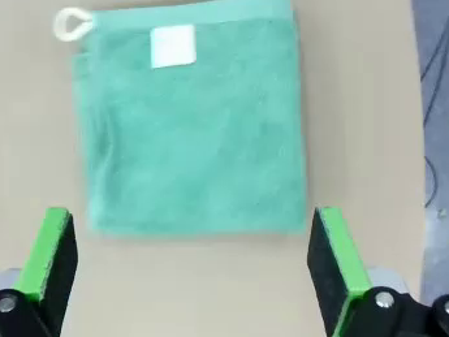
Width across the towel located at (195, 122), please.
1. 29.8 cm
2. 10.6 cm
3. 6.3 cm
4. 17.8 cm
4

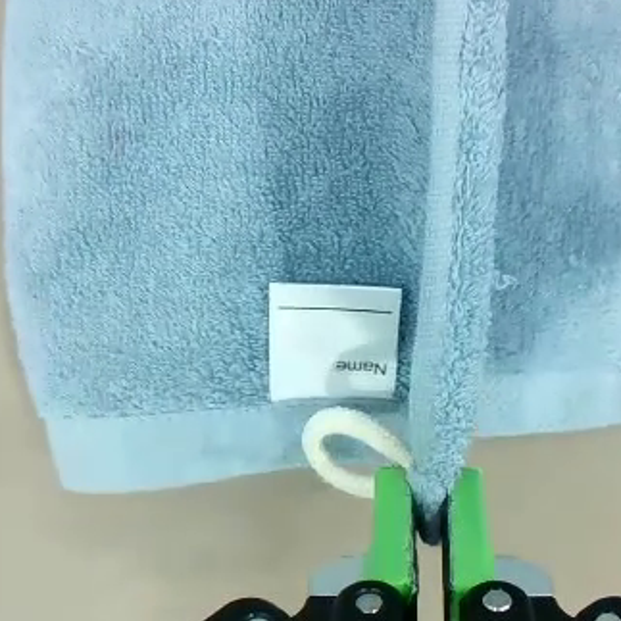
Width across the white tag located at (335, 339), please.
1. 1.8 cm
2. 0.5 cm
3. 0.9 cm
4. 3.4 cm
4

